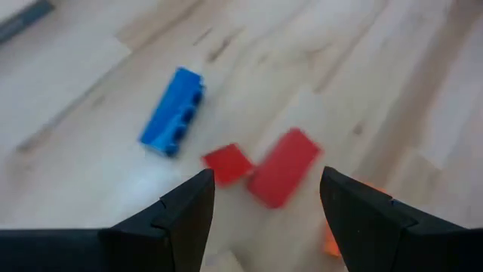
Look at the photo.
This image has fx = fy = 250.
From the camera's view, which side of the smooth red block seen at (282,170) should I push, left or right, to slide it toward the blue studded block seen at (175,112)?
right
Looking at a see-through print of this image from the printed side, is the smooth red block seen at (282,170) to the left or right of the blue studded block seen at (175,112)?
right
